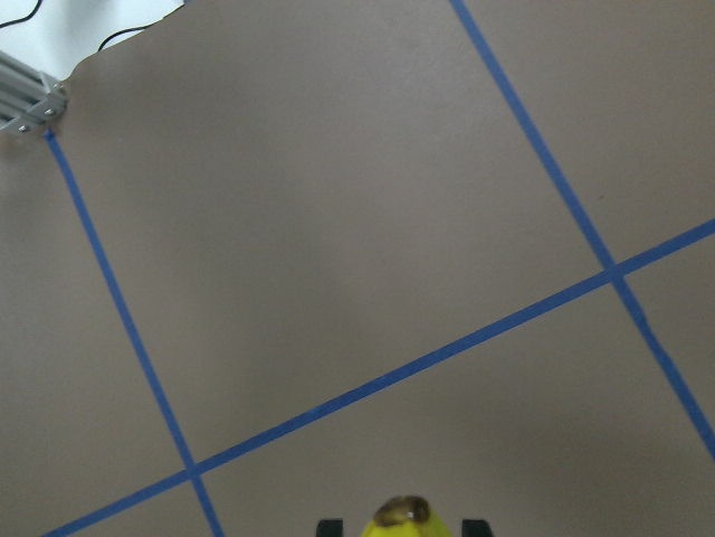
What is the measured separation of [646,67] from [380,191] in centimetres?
23.2

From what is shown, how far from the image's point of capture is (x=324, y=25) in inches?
18.33

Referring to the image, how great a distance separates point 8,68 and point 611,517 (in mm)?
629

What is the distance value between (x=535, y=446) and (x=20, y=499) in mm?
477

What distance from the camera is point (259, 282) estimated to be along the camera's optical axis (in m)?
0.459

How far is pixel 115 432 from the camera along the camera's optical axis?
18.74 inches

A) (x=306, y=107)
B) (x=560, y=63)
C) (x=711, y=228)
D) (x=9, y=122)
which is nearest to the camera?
(x=711, y=228)

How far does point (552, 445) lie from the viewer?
0.400 meters

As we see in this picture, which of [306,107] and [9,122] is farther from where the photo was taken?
[9,122]

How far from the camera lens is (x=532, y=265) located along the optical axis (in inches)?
16.29

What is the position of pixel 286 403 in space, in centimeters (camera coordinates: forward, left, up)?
(44.6, 6.2, -11.8)

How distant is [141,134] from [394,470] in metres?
0.385

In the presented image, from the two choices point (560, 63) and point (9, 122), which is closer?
point (560, 63)

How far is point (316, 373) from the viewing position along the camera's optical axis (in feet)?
1.452

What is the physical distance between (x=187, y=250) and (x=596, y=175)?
35.8 cm

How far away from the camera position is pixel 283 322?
45.2cm

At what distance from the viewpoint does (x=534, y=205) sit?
41.7 cm

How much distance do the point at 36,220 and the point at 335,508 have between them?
398 millimetres

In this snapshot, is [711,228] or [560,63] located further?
[560,63]

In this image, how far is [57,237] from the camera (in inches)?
19.88

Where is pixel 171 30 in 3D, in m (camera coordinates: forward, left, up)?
(0.497, 0.180, 0.228)

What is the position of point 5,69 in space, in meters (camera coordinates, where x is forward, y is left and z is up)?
(0.455, 0.313, 0.175)

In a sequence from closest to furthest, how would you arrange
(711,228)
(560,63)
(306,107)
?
(711,228)
(560,63)
(306,107)
